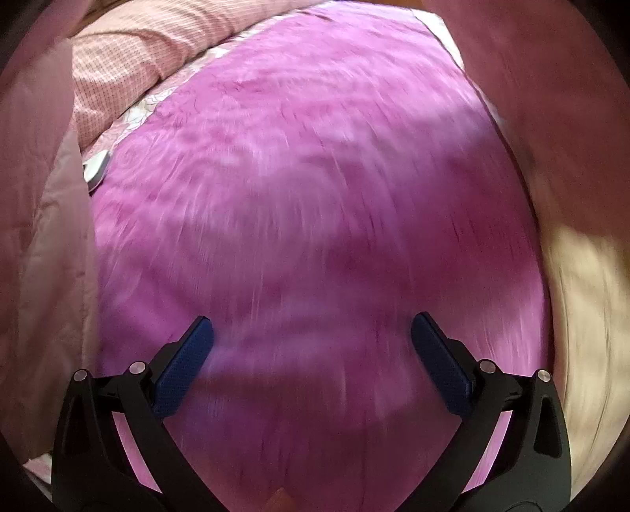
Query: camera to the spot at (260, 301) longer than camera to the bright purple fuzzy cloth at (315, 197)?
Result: no
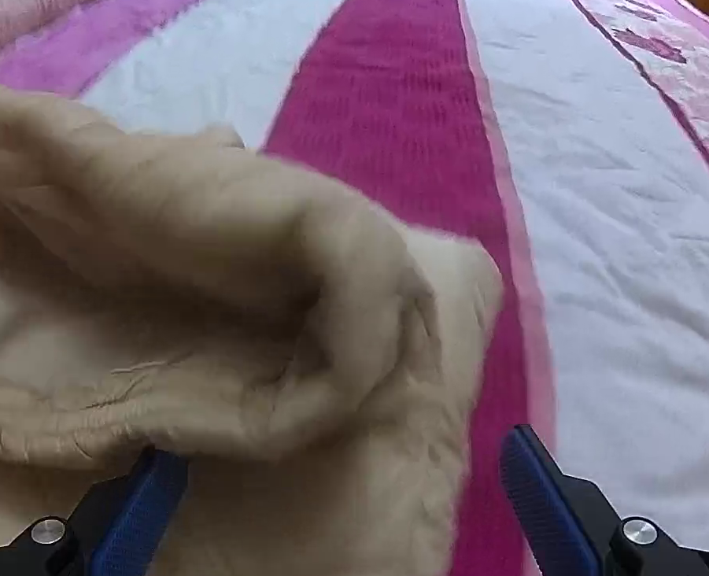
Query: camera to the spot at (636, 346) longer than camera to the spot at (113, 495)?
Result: yes
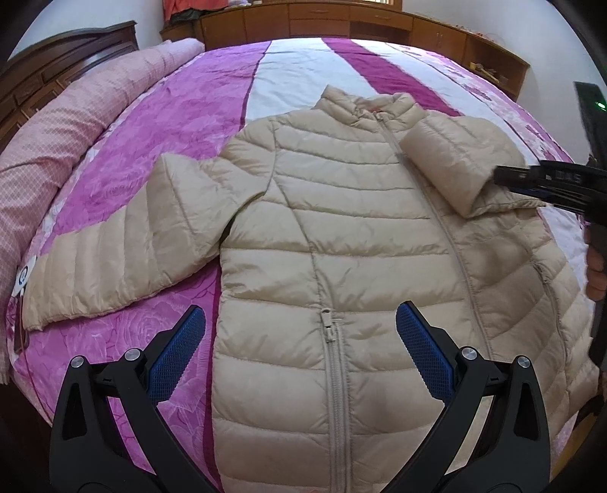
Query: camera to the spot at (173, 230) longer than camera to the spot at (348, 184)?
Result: no
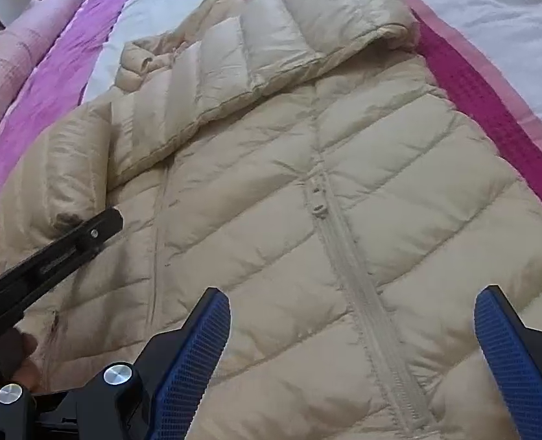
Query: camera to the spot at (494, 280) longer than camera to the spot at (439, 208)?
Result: no
